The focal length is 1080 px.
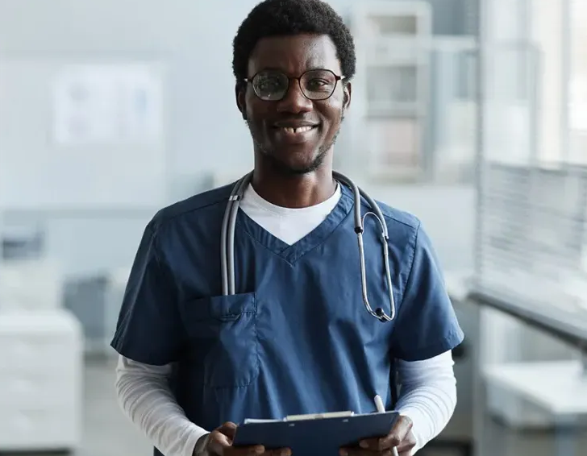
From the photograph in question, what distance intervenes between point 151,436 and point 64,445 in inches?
139

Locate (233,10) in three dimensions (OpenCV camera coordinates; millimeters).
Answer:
(-413, -1493, 7450)

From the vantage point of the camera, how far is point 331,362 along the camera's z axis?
4.69ft

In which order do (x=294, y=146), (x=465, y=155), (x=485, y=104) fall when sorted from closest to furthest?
(x=294, y=146) → (x=485, y=104) → (x=465, y=155)

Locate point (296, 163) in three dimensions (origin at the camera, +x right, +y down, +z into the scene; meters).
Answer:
(0.00, -0.08, 1.41)

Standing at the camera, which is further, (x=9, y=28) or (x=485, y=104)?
(x=9, y=28)

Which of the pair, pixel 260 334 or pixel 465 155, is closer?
pixel 260 334

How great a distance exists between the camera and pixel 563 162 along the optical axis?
311 cm

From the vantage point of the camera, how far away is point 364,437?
136cm

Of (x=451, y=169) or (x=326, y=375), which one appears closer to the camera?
(x=326, y=375)

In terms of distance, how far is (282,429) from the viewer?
1295 mm

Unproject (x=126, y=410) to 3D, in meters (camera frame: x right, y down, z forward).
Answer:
(-0.23, 0.25, 1.51)

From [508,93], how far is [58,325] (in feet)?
8.26

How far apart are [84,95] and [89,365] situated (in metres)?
1.81

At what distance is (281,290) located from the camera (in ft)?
4.73

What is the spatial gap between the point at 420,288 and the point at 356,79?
543cm

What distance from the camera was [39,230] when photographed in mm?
7189

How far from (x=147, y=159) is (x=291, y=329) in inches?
239

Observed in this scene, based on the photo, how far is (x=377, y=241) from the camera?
58.9 inches

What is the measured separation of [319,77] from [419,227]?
0.27m

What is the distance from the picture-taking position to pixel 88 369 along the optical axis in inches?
270

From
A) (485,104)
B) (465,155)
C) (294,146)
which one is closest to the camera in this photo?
(294,146)

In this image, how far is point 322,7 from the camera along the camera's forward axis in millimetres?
1442
